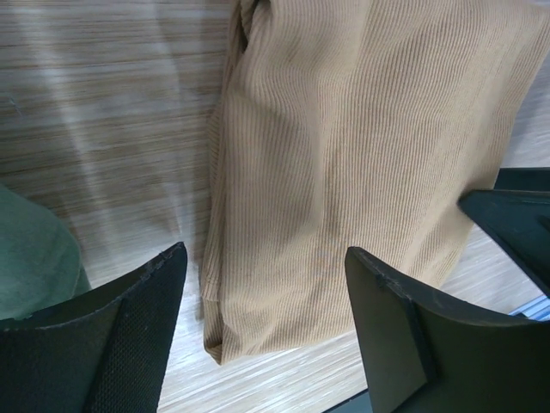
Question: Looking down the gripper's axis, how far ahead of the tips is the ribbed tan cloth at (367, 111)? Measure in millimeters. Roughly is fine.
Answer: About 41 mm.

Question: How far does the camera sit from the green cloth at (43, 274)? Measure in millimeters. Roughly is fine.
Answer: About 100 mm.

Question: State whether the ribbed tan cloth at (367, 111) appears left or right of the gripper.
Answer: Right.

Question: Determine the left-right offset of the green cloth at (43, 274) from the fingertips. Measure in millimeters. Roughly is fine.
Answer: Left 67 mm.

